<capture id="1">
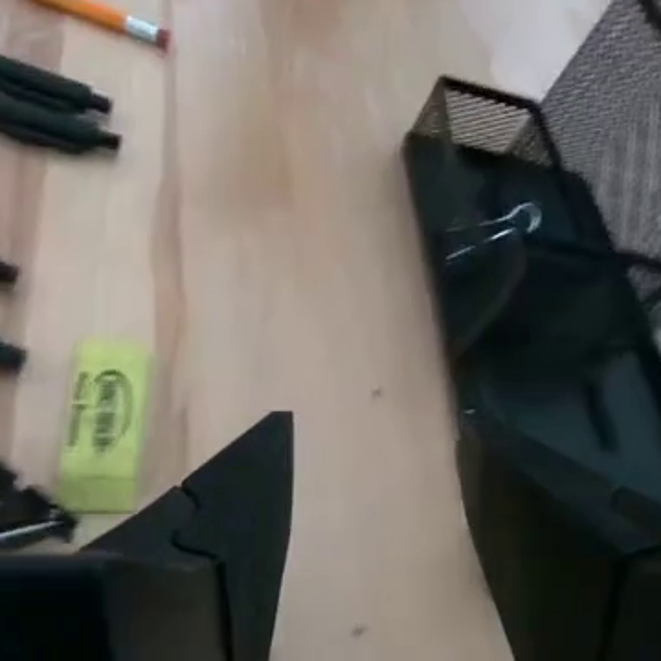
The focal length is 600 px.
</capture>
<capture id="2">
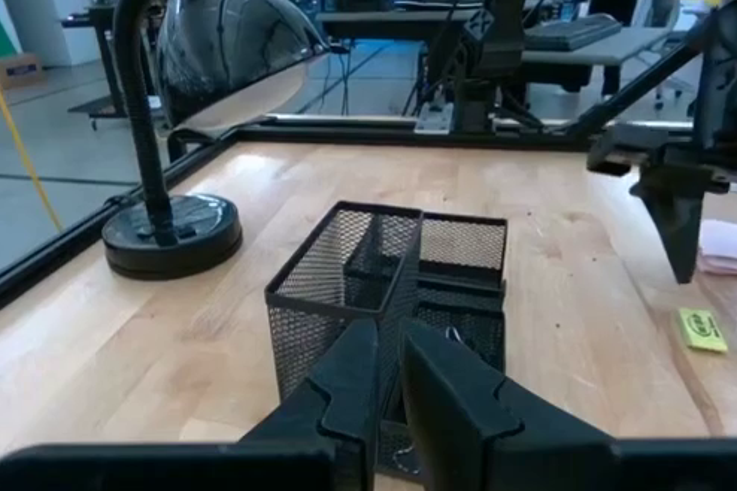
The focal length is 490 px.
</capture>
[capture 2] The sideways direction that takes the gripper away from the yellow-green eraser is left.
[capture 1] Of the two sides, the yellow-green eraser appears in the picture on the left.
